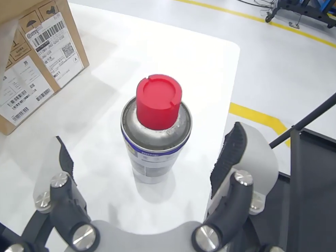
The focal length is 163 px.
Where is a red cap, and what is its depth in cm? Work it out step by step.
Position in the image: (159, 100)
Endpoints: (159, 74), (159, 130)
Apparent span = 130 - 74 = 56 px
Physical span ~ 4.2 cm
Distance = focal length * physical span / apparent span = 163 * 4.2 / 56 = 12.2 cm
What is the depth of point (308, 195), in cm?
44.2
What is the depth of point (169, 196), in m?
0.259
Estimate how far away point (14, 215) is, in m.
0.246
